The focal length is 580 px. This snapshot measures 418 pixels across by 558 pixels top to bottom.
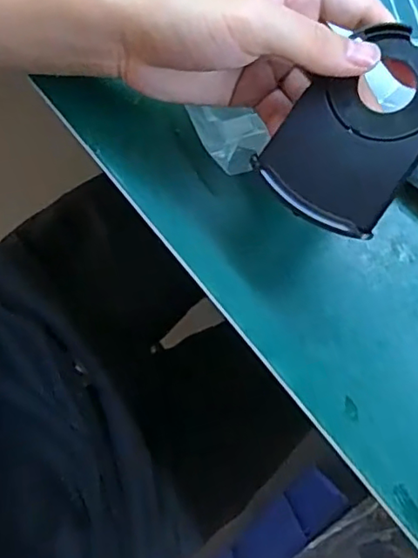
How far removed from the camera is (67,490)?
480 millimetres

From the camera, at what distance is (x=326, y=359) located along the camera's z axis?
306mm

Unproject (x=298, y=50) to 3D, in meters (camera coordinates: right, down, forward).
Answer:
(0.036, -0.092, 0.219)

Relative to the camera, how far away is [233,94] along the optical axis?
27.4 centimetres

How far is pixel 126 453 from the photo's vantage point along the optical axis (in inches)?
22.02

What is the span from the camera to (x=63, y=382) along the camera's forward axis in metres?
0.53

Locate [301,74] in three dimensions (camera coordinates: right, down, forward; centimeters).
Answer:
(4.4, -9.8, 26.4)

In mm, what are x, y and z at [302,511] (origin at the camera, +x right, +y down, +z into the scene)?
(153, 358, 1061)

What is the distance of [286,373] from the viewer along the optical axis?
307mm

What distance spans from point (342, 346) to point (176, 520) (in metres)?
0.33

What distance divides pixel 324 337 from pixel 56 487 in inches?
10.13

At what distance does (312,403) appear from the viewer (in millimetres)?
305

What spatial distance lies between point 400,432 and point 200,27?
213 mm

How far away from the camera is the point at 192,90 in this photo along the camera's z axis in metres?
0.27

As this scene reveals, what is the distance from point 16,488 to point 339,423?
22.7 cm

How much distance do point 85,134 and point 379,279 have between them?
17.4 cm

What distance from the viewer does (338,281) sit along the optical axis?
309 millimetres
